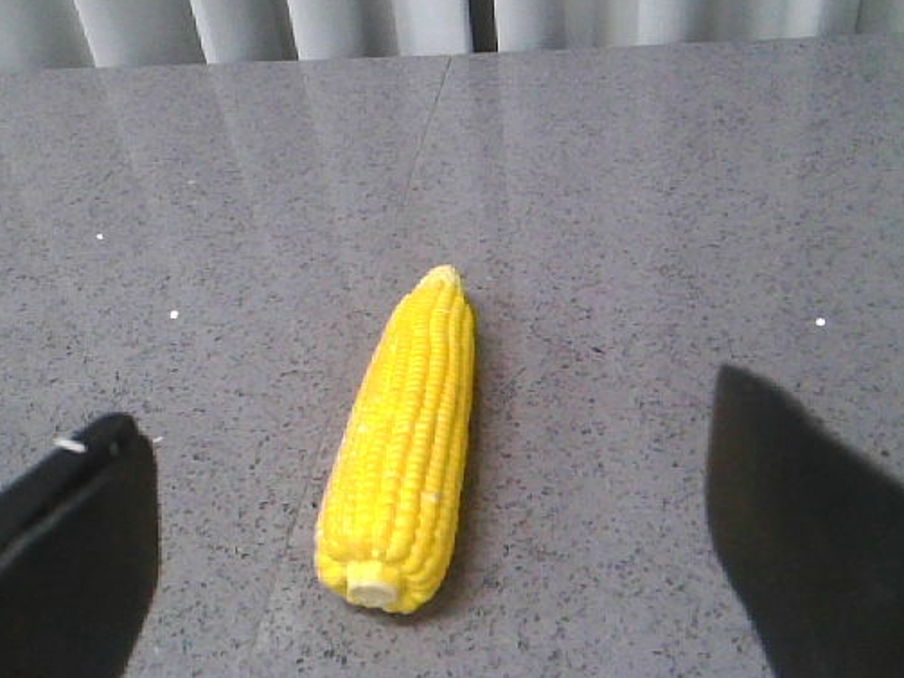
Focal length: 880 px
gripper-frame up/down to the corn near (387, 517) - Down by 5 inches.
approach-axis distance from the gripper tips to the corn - 6 inches.
